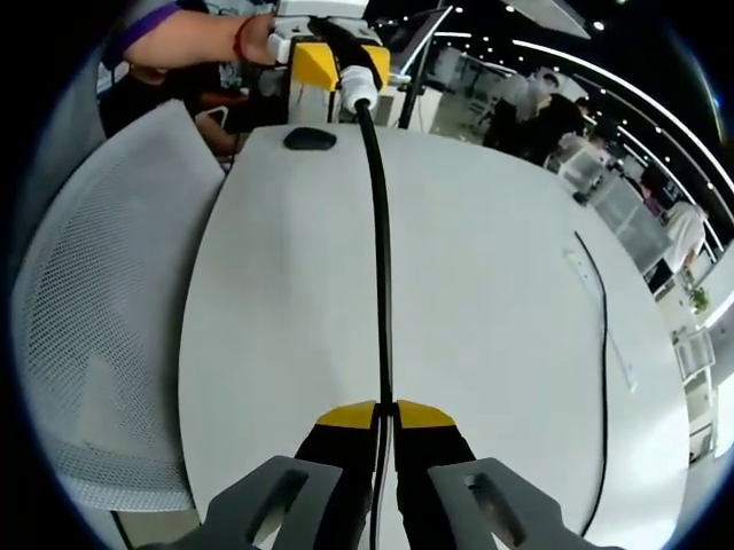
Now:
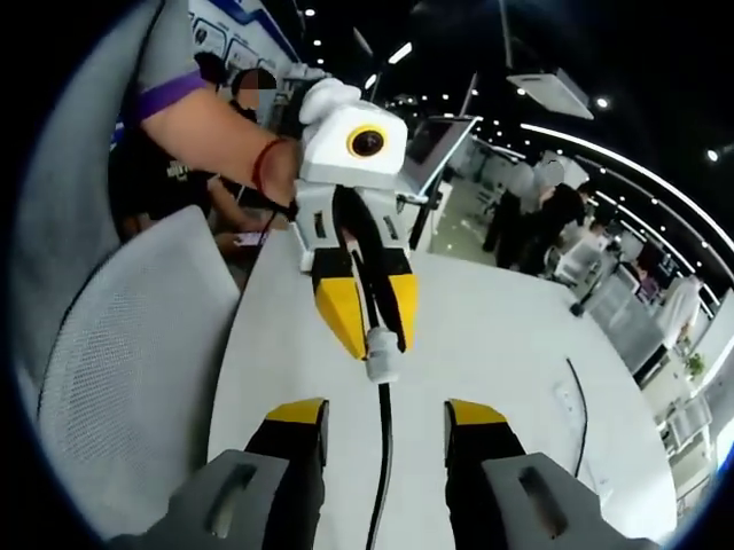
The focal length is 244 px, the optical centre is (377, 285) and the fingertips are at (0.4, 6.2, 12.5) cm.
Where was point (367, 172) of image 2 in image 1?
[338, 4]
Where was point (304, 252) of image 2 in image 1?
[281, 42]
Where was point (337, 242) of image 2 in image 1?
[312, 33]
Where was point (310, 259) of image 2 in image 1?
[287, 44]
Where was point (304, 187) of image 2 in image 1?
[281, 19]
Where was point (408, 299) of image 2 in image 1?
[380, 56]
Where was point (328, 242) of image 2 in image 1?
[303, 33]
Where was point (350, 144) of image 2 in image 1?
out of view
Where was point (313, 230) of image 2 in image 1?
[290, 31]
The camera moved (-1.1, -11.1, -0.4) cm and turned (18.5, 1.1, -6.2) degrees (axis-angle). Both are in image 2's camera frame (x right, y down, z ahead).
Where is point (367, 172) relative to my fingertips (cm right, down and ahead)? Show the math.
Same point in image 1: (338, 4)
Lens distortion: too large to triangulate
Estimated depth ~ 17.4 cm
Right of the camera ~ -0.8 cm
Down from the camera ~ -8.8 cm
Offset = (right, down, depth) - fingertips = (-0.8, -8.8, 17.4) - (0.4, 6.2, 12.5) = (-1.2, -15.0, 4.9) cm
Is that point where the fingertips would close? no
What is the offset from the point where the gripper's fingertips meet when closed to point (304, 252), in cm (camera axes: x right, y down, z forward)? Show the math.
Same point in image 1: (281, 42)
Lens distortion: too large to triangulate
Estimated depth ~ 14.6 cm
Right of the camera ~ -4.6 cm
Down from the camera ~ -2.1 cm
Offset = (right, down, depth) - fingertips = (-4.6, -2.1, 14.6) - (0.4, 6.2, 12.5) = (-5.0, -8.3, 2.1) cm
Is that point where the fingertips would close? no
